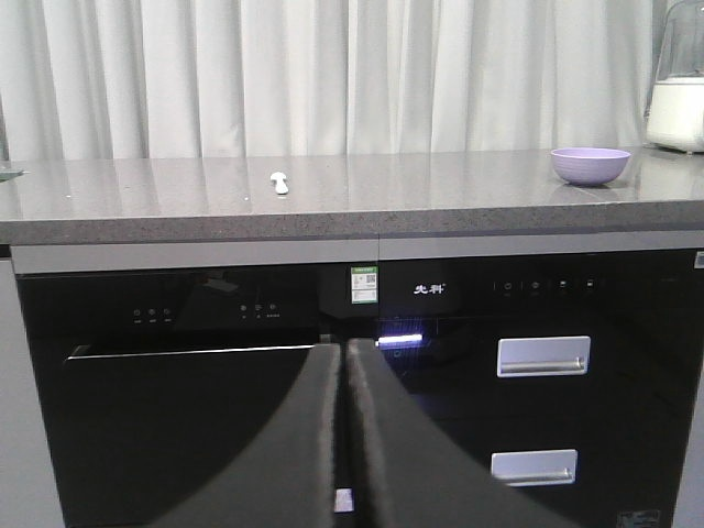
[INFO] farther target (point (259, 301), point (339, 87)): point (339, 87)
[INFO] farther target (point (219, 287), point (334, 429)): point (219, 287)
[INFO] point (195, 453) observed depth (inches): 38.8
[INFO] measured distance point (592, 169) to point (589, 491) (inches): 24.4
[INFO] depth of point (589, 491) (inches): 41.7
